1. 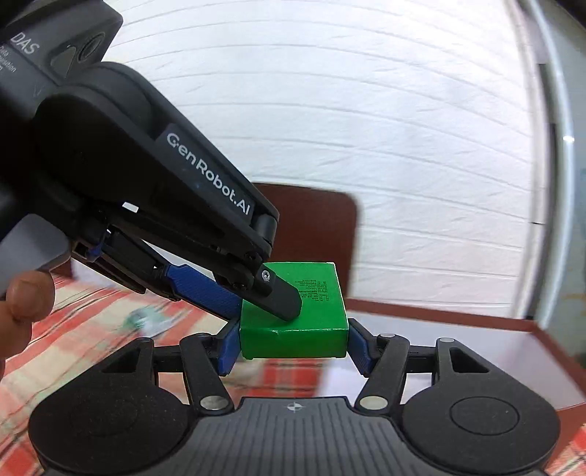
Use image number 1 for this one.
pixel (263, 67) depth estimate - 44.8 centimeters
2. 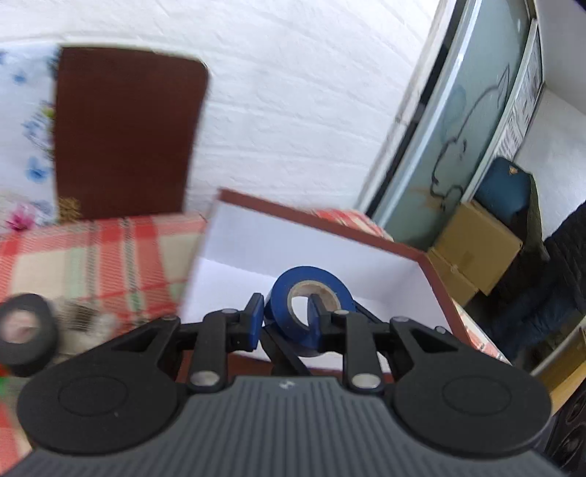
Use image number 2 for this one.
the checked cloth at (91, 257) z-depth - 25.8 centimeters
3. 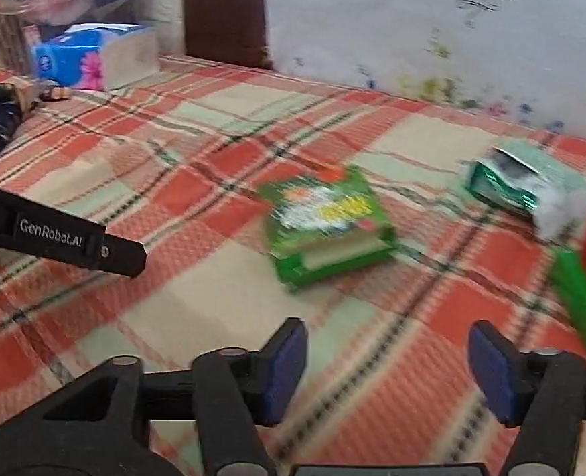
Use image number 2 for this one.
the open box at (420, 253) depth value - 33.3 centimeters
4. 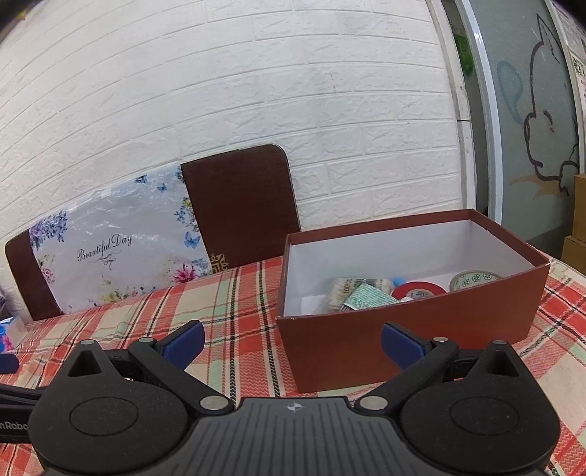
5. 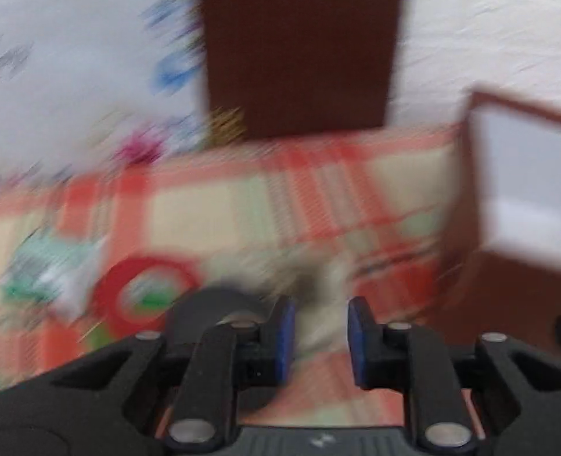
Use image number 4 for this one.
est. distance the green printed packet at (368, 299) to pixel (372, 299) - 0.4 centimeters
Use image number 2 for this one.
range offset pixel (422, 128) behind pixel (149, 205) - 27.5 centimeters
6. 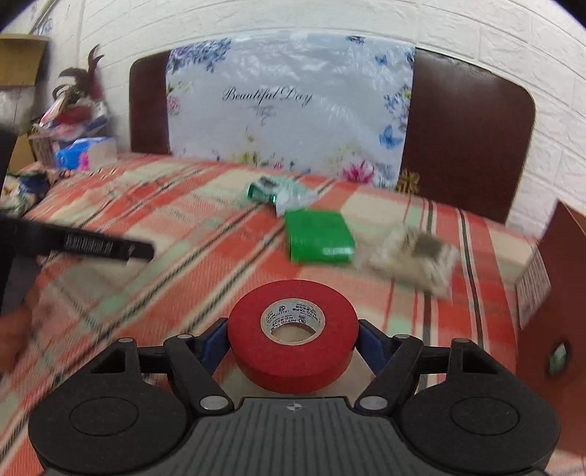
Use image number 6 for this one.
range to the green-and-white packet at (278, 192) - 29.0 centimeters
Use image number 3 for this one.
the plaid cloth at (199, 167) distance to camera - 32.4 centimeters
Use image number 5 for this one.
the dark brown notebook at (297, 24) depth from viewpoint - 35.5 centimeters
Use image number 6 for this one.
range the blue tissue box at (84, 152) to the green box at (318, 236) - 51.9 centimeters
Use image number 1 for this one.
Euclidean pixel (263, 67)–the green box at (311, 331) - 53.7 centimeters
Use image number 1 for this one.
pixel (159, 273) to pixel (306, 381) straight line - 24.3 centimeters
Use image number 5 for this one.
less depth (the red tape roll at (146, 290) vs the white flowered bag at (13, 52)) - the red tape roll
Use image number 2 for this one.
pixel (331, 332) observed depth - 9.4 centimeters
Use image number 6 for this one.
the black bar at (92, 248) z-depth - 13.7 centimeters
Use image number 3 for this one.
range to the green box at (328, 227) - 23.1 centimeters
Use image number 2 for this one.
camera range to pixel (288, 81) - 38.6 centimeters
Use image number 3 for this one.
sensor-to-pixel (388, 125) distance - 36.0 centimeters
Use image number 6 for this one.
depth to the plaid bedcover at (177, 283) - 19.4 centimeters
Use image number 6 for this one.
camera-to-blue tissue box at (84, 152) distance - 39.7 centimeters
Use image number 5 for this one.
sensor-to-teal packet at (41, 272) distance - 25.9 centimeters
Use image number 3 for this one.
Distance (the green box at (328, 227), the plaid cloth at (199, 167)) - 12.9 centimeters
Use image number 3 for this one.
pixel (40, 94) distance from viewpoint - 48.6 centimeters
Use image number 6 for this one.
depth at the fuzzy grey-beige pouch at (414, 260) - 21.2 centimeters
